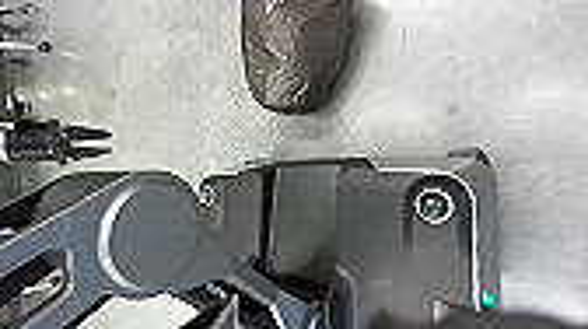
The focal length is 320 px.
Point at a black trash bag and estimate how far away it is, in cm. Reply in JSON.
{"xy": [295, 29], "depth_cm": 70.3}
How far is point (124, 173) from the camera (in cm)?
31.9
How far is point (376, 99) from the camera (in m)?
0.812
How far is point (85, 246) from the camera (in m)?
0.269
